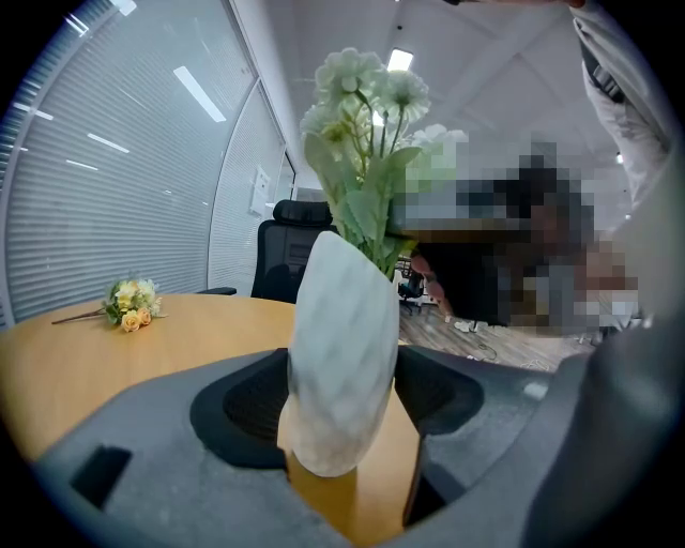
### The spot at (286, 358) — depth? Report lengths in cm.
7.6

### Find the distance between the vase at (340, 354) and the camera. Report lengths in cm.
6.7

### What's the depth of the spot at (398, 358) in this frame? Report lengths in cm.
8.2

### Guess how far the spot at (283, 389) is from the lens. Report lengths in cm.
7.1

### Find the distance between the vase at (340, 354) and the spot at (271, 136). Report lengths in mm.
2266

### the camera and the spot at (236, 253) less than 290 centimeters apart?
yes

